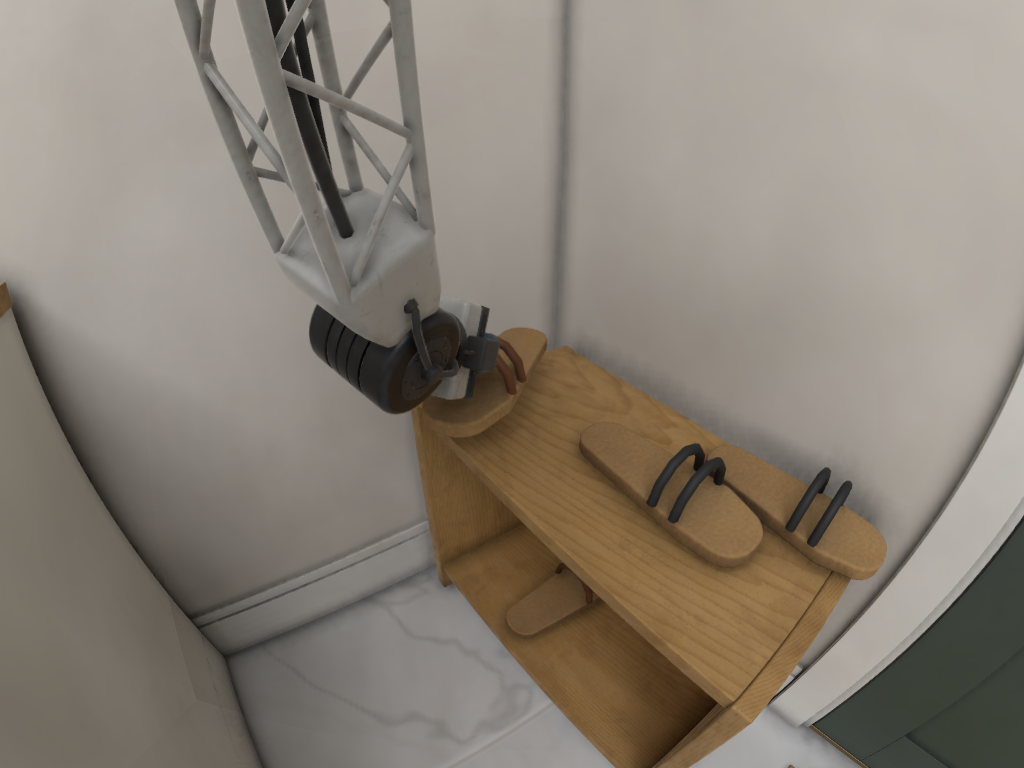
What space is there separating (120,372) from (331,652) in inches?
24.27

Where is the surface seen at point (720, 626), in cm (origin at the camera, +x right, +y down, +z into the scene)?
(18.7, 21.7, 35.0)

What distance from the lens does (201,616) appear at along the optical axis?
24.64 inches

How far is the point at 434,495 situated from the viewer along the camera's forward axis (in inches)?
29.23

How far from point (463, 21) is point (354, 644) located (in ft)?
3.405

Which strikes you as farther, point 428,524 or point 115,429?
point 428,524

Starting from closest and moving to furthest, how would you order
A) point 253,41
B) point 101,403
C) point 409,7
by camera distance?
point 253,41, point 409,7, point 101,403

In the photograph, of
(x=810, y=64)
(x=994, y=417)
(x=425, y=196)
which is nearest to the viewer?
(x=425, y=196)

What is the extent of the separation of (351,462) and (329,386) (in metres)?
0.145

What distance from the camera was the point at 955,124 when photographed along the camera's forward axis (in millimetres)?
241

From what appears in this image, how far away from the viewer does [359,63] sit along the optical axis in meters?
0.450

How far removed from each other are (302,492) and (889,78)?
3.048ft

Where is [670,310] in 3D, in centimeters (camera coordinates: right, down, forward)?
(22.3, -10.3, 62.4)

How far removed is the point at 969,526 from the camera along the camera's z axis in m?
0.312

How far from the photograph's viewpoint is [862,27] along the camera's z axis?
10.67 inches

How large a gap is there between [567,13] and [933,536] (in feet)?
2.837

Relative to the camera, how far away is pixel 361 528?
0.781 meters

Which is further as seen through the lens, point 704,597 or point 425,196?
point 704,597

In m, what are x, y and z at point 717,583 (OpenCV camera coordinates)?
(0.198, 0.192, 0.391)

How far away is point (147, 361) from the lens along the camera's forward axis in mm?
449

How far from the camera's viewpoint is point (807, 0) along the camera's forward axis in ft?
0.987

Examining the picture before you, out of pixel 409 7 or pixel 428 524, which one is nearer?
pixel 409 7

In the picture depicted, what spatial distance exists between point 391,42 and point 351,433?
55.7 centimetres
